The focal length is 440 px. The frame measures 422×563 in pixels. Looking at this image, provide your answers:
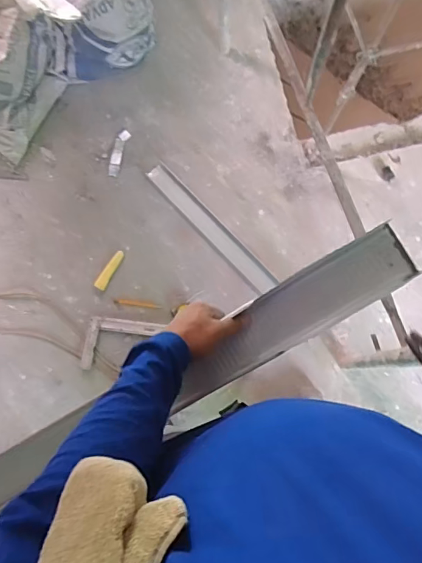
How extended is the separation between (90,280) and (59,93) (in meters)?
0.648

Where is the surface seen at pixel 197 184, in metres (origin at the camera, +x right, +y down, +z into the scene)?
(-0.042, -0.309, 1.405)

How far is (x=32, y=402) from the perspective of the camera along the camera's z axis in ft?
4.093

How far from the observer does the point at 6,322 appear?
4.249 ft

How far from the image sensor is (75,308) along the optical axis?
1314 mm

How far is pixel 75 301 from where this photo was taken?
132.0cm

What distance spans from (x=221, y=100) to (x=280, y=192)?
0.376m

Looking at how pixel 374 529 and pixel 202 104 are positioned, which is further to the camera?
pixel 202 104

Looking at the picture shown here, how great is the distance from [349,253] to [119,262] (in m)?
0.906

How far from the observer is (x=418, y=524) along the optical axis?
204 millimetres

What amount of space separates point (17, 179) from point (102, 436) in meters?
1.235

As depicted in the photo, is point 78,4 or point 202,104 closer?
point 78,4

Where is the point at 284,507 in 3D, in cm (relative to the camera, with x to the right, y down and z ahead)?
(3.9, 11.8, 23.1)

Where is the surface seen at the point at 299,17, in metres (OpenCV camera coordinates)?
(0.406, -1.213, 2.025)

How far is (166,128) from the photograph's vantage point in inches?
57.21

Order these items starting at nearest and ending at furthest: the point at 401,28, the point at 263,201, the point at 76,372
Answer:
the point at 76,372 < the point at 263,201 < the point at 401,28

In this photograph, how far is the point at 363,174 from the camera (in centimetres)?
140.8

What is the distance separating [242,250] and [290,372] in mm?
388

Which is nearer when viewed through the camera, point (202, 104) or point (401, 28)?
point (202, 104)

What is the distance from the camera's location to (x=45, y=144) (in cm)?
146.1

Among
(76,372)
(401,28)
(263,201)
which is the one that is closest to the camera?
(76,372)

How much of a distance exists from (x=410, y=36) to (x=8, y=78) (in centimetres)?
195.8

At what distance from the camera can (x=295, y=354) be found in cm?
128.6
